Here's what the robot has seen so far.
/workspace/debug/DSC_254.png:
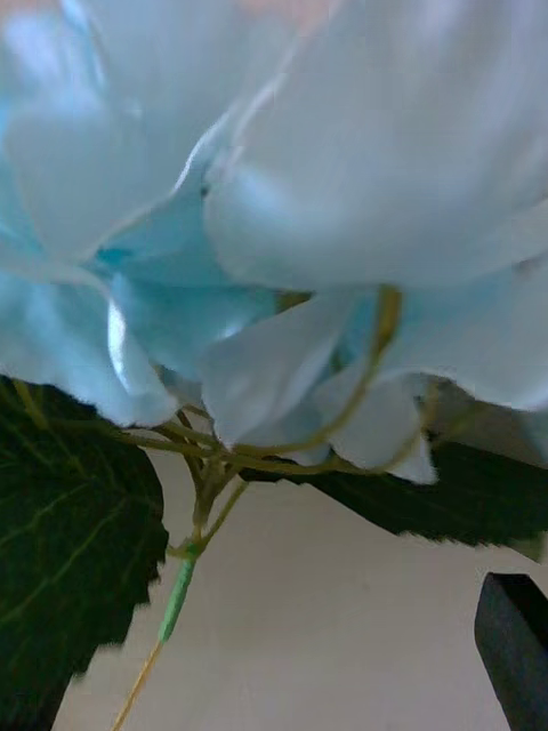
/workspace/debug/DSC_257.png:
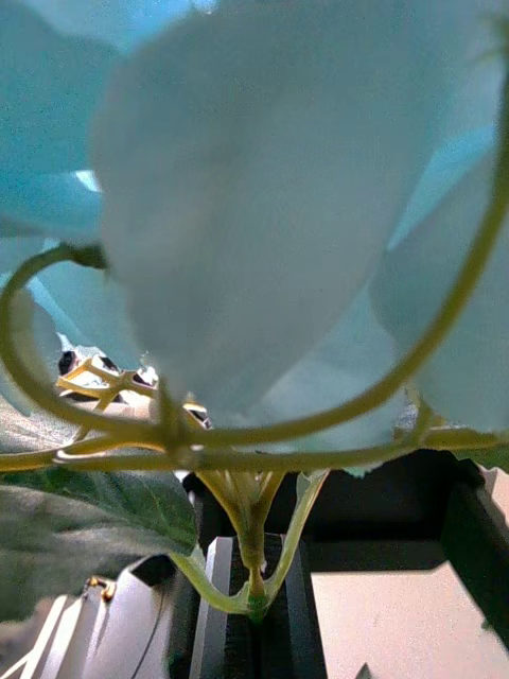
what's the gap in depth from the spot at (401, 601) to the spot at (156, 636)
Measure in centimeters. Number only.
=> 157.1
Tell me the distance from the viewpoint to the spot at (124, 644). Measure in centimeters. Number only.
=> 218.6
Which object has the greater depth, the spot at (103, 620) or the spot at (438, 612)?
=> spot at (103, 620)
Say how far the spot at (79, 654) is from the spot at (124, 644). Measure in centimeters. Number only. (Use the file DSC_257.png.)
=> 46.5
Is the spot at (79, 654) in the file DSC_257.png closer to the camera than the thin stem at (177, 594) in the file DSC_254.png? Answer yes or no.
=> no
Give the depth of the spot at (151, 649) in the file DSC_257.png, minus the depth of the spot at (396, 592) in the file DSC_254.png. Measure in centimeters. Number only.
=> 184.2
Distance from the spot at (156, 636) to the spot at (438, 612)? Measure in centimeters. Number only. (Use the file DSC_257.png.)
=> 209.8
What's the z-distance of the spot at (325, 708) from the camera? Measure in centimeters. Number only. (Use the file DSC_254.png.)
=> 14.5
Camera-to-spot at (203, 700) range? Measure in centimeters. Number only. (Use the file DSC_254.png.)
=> 14.8
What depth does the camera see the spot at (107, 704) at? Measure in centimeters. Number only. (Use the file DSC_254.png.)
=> 15.0
